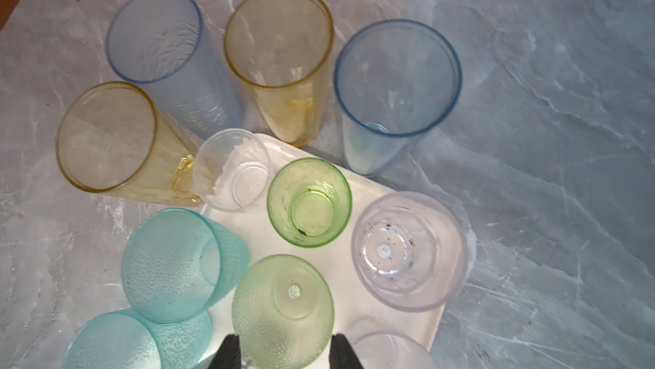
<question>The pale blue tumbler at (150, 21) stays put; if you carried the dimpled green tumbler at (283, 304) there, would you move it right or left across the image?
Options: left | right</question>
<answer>left</answer>
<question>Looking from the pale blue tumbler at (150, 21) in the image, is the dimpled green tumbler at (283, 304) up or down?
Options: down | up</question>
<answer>down</answer>
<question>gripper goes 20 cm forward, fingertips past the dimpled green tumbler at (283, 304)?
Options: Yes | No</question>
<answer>Yes</answer>
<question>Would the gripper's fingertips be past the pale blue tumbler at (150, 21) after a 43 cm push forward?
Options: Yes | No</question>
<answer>Yes</answer>
